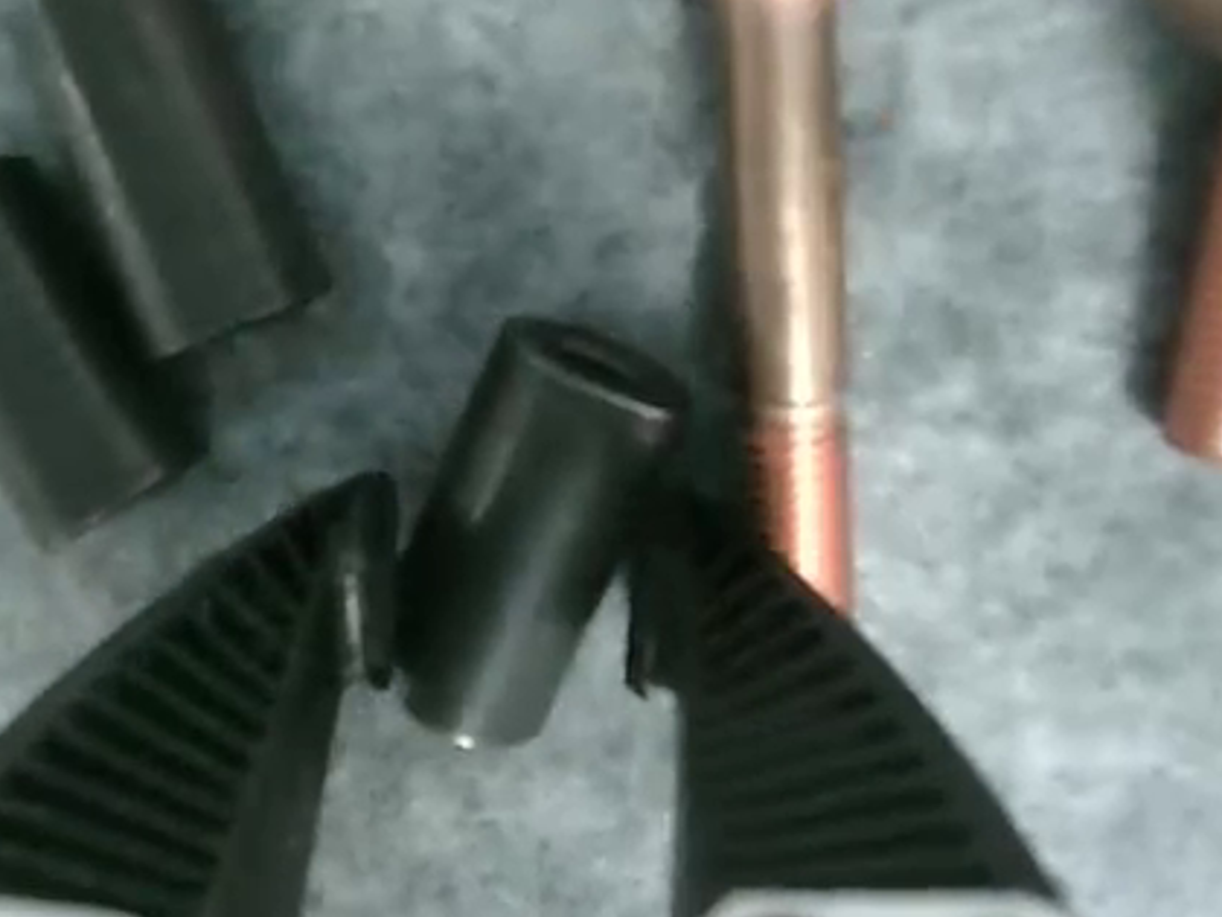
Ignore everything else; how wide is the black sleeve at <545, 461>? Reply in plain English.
Side to side, the width of the black sleeve at <545, 461> is about 0.017 meters.
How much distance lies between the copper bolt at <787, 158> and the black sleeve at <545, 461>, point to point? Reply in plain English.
A string stretched from the copper bolt at <787, 158> to the black sleeve at <545, 461> would measure 0.031 meters.
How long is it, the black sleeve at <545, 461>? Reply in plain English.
The estimate for the length of the black sleeve at <545, 461> is 0.036 meters.
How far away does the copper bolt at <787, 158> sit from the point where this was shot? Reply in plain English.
The estimated depth of the copper bolt at <787, 158> from the camera is 0.105 meters.
